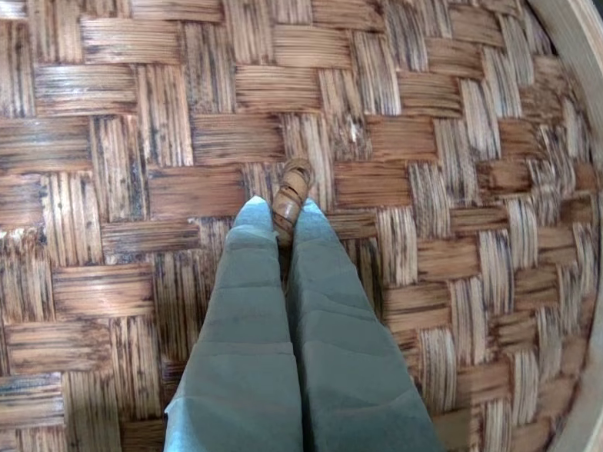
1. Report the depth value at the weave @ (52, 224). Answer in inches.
5.2 inches
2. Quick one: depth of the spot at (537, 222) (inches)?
7.1 inches
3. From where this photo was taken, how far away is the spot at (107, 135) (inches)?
5.4 inches
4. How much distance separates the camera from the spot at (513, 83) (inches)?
7.1 inches
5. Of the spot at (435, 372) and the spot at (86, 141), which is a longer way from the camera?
The spot at (435, 372)
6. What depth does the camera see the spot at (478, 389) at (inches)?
6.6 inches
